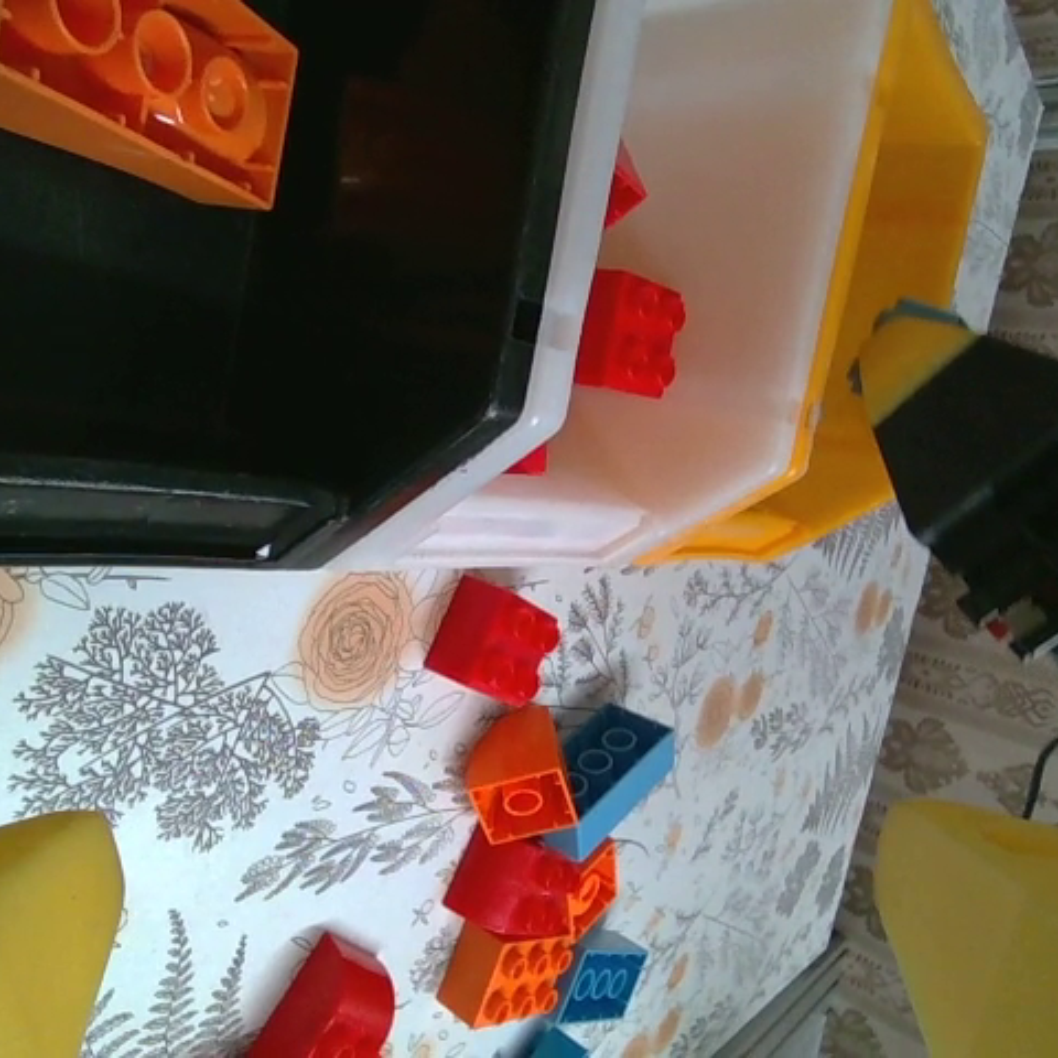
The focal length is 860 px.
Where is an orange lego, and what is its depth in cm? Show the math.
Pixel: (514, 772)
Edges: (500, 717), (530, 837)
Apparent size = √((530 − 500)² + (837 − 717)²) = 124 px
Physical size ≈ 4.2 cm
Distance = focal length × physical size / apparent size = 860 × 4.2 / 124 = 29.1 cm
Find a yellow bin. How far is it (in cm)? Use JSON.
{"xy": [926, 131], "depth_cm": 29.8}
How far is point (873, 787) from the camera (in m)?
0.766
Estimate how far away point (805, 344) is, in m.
0.235
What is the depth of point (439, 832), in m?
0.290
